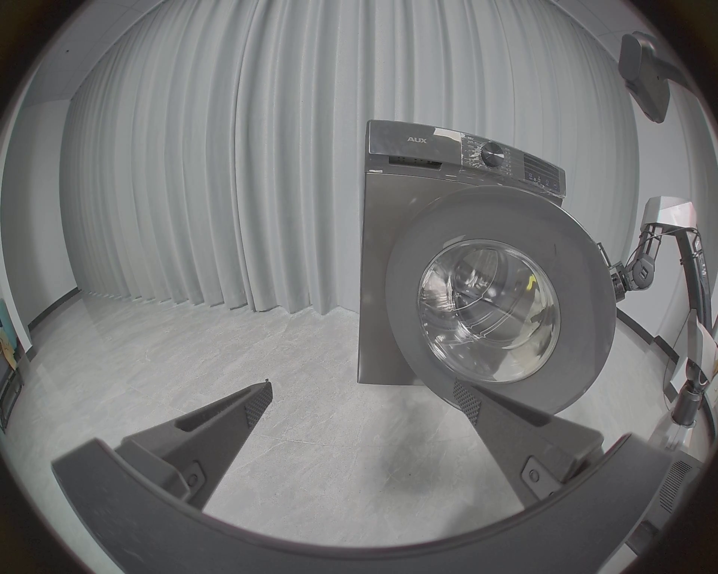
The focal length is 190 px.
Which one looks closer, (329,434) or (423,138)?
(423,138)

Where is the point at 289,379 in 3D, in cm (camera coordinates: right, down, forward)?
(-28.0, 37.5, 71.7)

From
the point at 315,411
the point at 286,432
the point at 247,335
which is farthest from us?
the point at 247,335

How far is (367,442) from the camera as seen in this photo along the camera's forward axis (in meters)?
0.507

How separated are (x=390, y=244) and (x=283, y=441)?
2.190ft

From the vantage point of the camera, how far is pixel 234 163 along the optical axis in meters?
0.745

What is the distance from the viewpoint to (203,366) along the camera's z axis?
2.319ft

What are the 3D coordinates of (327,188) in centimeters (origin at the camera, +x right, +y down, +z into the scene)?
(-15.5, -48.3, 89.3)

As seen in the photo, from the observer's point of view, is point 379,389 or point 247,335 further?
point 247,335

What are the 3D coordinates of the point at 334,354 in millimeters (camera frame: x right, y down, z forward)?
(-111, 310, 856)

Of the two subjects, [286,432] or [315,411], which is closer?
[286,432]

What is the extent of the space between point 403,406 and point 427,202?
66.0 centimetres

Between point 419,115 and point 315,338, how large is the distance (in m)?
1.230

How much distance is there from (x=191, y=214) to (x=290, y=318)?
85.1cm

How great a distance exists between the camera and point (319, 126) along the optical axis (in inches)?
28.49

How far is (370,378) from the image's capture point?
0.676 meters

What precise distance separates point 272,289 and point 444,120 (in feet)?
4.230

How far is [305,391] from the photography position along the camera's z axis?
67.3 centimetres

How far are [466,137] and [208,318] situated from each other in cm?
147.9

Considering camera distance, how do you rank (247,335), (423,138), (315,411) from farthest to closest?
(247,335) > (315,411) > (423,138)

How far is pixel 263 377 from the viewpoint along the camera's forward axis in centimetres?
70.9

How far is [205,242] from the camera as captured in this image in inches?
37.72

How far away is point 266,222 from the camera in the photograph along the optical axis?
3.124 feet
